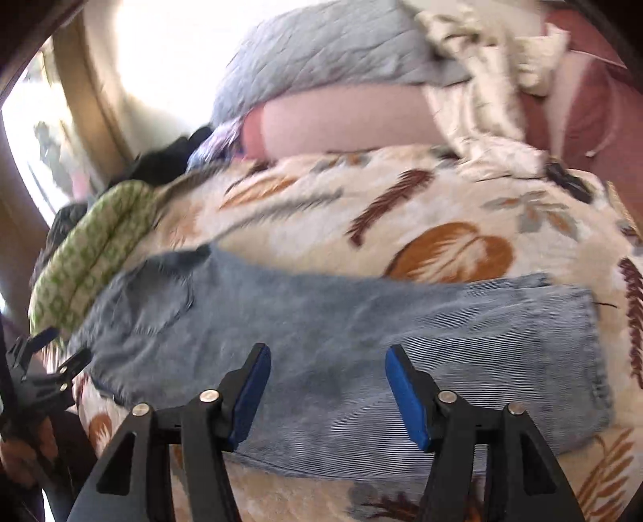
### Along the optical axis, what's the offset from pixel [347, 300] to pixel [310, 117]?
268 mm, approximately.

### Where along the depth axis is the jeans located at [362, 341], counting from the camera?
It's 188 mm away.

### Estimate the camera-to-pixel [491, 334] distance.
141 mm from the camera.

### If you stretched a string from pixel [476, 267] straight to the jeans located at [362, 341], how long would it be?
About 144 mm, straight-line.

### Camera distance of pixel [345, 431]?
About 133 mm.

